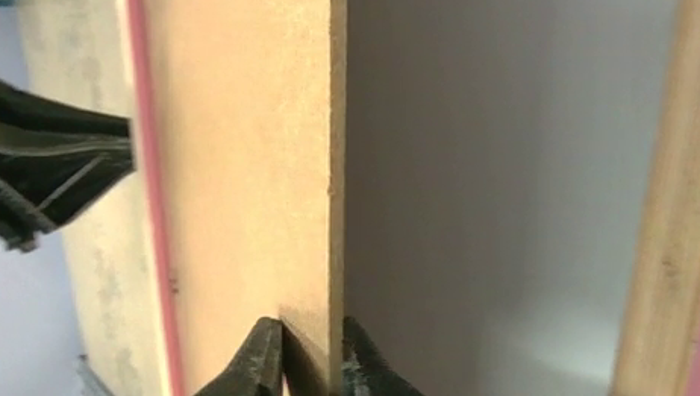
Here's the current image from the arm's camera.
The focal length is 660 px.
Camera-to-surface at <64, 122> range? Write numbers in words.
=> Thirty-eight centimetres.
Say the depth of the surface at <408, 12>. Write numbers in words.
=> Twenty centimetres.
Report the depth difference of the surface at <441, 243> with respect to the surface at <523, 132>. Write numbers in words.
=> Three centimetres.
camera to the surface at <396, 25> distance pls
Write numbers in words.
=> Twenty-one centimetres.
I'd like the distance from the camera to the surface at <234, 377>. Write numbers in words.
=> Ten centimetres.
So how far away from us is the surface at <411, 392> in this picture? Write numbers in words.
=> Ten centimetres.
